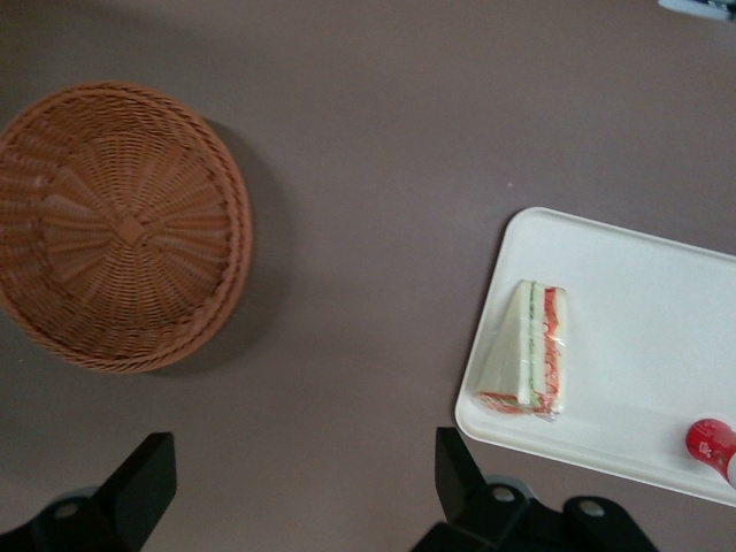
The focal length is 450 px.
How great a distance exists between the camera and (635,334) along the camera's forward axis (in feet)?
1.599

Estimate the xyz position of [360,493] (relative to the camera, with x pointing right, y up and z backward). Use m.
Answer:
(-0.013, -0.249, -0.521)

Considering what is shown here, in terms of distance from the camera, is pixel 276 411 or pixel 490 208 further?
pixel 276 411

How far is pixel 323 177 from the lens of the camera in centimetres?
48.7

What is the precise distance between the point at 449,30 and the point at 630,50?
18.9 centimetres

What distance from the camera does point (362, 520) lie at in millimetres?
524

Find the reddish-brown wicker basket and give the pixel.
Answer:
(110,224)

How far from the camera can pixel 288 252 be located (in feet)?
1.630

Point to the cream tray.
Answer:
(644, 334)

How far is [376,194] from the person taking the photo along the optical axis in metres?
0.487

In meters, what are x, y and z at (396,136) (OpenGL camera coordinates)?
(0.027, 0.157, -0.480)

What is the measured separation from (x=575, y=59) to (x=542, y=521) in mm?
493

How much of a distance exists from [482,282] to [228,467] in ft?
1.203

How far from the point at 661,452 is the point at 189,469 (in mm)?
546

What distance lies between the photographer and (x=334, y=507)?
524 mm

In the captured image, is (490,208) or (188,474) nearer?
(490,208)

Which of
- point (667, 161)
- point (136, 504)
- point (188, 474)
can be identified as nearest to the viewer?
point (136, 504)

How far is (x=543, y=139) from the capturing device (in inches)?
18.59

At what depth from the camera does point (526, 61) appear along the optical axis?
1.527 ft

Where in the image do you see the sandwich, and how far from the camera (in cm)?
(527, 363), 41.3 cm
